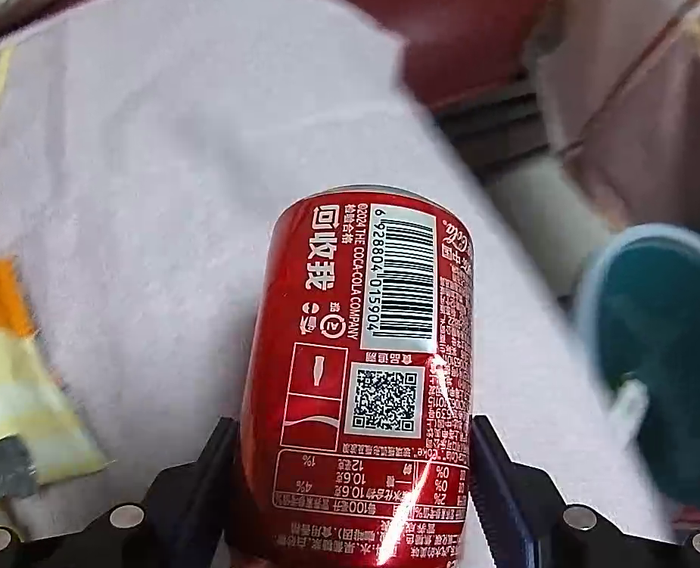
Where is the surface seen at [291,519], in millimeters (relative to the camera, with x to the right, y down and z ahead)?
(-11, 44, 79)

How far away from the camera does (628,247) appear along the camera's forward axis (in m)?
0.31

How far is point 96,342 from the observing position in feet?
0.55

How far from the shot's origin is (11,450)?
0.12 metres

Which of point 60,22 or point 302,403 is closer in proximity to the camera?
point 302,403

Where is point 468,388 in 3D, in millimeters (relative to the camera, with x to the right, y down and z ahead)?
(27, 23, 101)

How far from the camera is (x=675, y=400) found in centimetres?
40.0

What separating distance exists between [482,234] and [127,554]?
0.20 meters

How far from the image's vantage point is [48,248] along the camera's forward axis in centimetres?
18.7

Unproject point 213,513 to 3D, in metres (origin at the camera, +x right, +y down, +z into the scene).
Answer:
(-0.027, 0.045, 0.081)

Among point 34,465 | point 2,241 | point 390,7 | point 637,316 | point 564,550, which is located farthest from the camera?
point 390,7

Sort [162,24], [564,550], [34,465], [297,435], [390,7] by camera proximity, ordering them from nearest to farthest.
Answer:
[564,550] < [297,435] < [34,465] < [162,24] < [390,7]

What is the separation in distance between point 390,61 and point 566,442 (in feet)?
1.29

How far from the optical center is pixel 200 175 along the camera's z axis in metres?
0.21

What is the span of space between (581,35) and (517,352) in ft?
1.32

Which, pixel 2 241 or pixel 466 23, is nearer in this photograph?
pixel 2 241

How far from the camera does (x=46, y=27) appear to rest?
289 millimetres

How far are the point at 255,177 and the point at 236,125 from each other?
4.0 cm

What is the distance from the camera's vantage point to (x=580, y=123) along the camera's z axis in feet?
1.34

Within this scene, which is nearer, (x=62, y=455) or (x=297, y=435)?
(x=297, y=435)

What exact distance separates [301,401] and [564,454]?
0.13m

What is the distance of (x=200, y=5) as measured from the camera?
0.971 feet

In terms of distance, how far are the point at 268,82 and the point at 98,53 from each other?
0.14m
